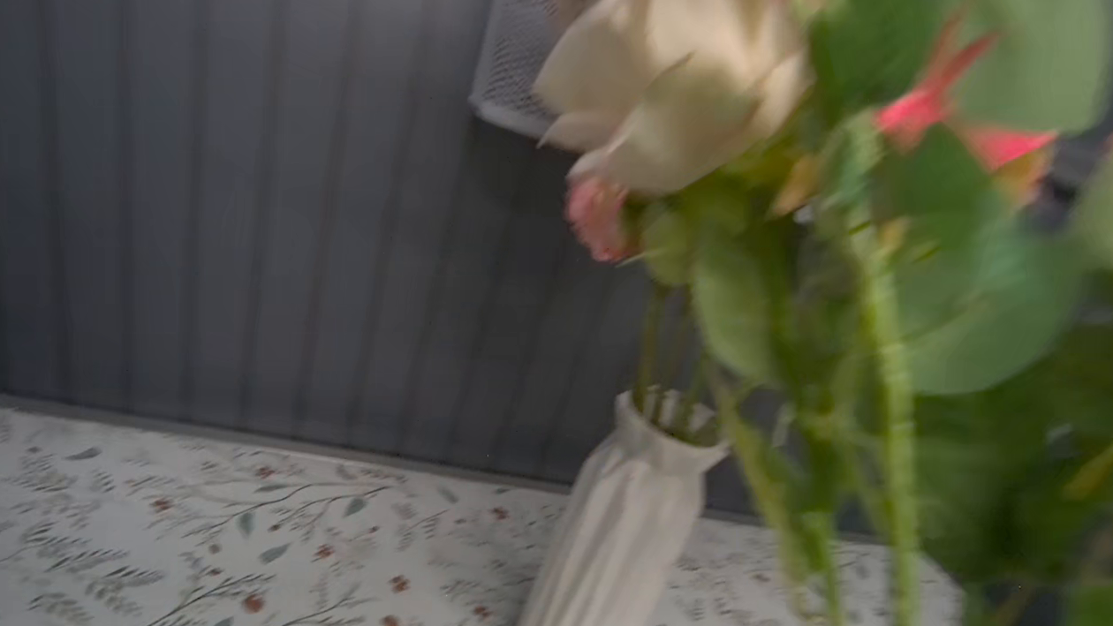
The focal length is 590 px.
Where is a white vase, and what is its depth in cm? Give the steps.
Pixel: (639, 494)
Edges: (553, 541), (662, 592)
Size in the image = sqrt((662 - 553)^2 + (592 - 541)^2) = 120 px
Physical size: about 7.6 cm
Distance from the camera = focal length * physical size / size in the image = 590 * 7.6 / 120 = 37.4 cm
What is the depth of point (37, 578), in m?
0.426
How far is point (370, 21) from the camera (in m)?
0.478
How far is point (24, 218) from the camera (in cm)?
52.1
